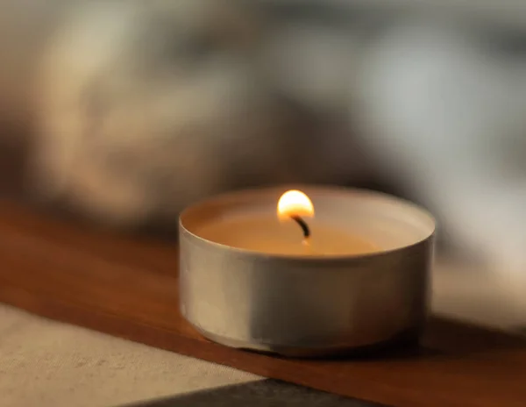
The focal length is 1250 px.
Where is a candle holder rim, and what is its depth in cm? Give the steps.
Pixel: (310, 256)
Opposite edges: (179, 223), (435, 228)
Span in pixels = √((435 - 179)² + (228 - 223)²) = 256 px
Physical span ≈ 3.7 cm
Distance = focal length · physical span / span in pixels = 1250 · 3.7 / 256 = 18.1 cm
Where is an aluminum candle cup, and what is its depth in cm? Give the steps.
Pixel: (306, 278)
Opposite edges: (180, 273), (429, 269)
Span in pixels = √((429 - 180)² + (273 - 269)²) = 249 px
Physical span ≈ 3.7 cm
Distance = focal length · physical span / span in pixels = 1250 · 3.7 / 249 = 18.6 cm
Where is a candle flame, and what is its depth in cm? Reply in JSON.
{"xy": [294, 205], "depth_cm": 20.1}
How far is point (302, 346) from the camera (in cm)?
18.4
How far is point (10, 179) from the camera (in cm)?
26.1
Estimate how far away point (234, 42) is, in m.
0.231
